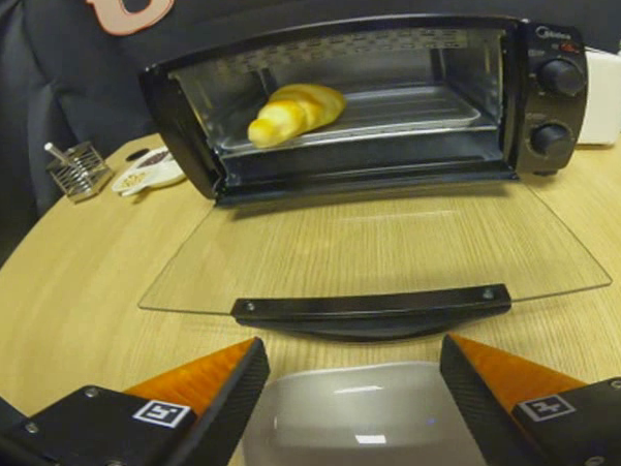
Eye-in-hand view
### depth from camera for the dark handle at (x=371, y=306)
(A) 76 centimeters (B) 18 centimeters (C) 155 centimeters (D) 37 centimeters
B

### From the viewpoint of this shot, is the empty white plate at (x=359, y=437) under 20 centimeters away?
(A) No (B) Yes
B

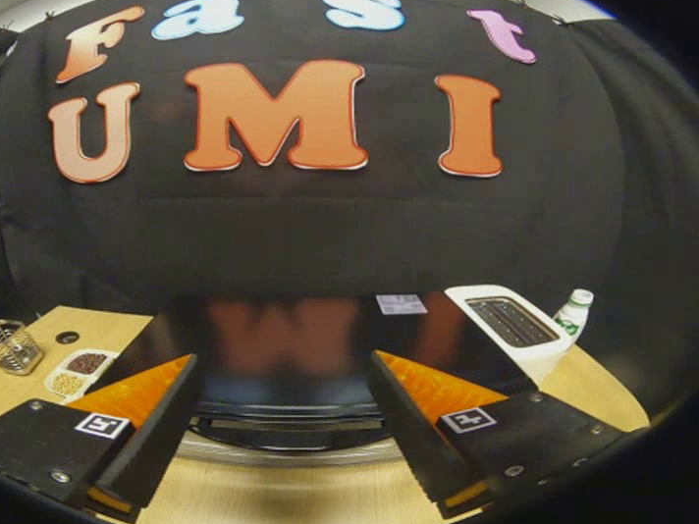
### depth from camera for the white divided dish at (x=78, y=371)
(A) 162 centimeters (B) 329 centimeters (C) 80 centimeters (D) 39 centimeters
D

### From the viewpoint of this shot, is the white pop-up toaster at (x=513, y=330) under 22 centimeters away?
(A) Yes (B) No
B

